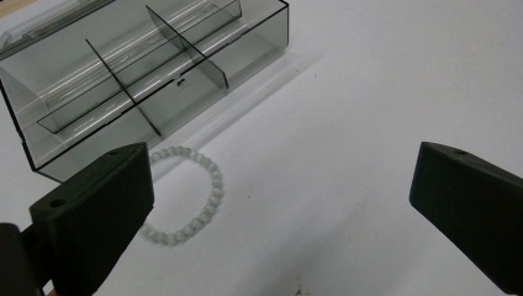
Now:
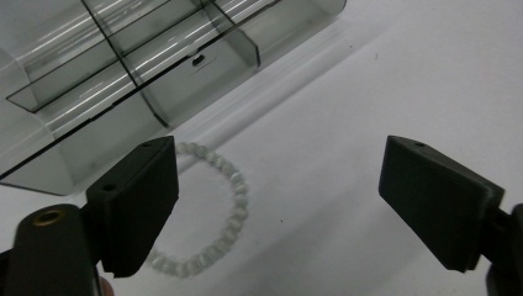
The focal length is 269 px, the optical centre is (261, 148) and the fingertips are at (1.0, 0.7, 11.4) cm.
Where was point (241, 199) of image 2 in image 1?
[218, 183]
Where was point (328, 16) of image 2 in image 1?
[279, 50]
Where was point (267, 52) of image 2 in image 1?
[233, 77]
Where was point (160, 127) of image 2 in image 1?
[155, 137]
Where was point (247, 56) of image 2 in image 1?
[218, 81]
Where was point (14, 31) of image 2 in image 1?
[37, 77]
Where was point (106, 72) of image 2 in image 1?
[112, 100]
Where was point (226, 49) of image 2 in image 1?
[202, 77]
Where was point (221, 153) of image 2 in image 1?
[202, 152]
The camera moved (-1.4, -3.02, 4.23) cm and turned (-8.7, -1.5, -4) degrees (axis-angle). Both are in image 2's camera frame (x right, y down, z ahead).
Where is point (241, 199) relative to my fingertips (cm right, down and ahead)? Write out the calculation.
Same point in image 1: (218, 183)
Lens distortion: small
With the camera's turn undone = (218, 183) rotated by (8.7, 1.5, 4) degrees = (225, 139)
Shift in y = 139 - 199 = -60 px
Pixels from centre = 139 - 148 = -9 px
Depth = (focal length · move down - pixels from centre · move ahead) / shift = (269 · (-3.02) - (-9) · 4.23) / (-60) = (-812.38 - (-38.07)) / (-60) = -774.31 / (-60) = 12.9 cm
Right of the camera = (x - centre x) · depth / focal length = (241 - 261) · 12.9 / 269 = -1.0 cm
Down from the camera = (y - centre y) · depth / focal length = (199 - 148) · 12.9 / 269 = 2.4 cm
From the fingertips = (right, down, depth) - fingertips = (-1.0, 2.4, 12.9) - (1.0, 0.7, 11.4) = (-2.0, 1.7, 1.5) cm
Between the fingers? no
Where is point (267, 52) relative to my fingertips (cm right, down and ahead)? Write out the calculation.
Same point in image 1: (233, 77)
Lens distortion: small
With the camera's turn undone = (233, 77) rotated by (8.7, 1.5, 4) degrees = (246, 30)
Shift in y = 30 - 52 = -22 px
Pixels from centre = 30 - 148 = -118 px
Depth = (focal length · move down - pixels from centre · move ahead) / shift = (269 · (-3.02) - (-118) · 4.23) / (-22) = (-812.38 - (-499.14)) / (-22) = -313.24 / (-22) = 14.2 cm
Right of the camera = (x - centre x) · depth / focal length = (267 - 261) · 14.2 / 269 = 0.3 cm
Down from the camera = (y - centre y) · depth / focal length = (52 - 148) · 14.2 / 269 = -5.1 cm
From the fingertips = (right, down, depth) - fingertips = (0.3, -5.1, 14.2) - (1.0, 0.7, 11.4) = (-0.7, -5.8, 2.8) cm
Between the fingers? no
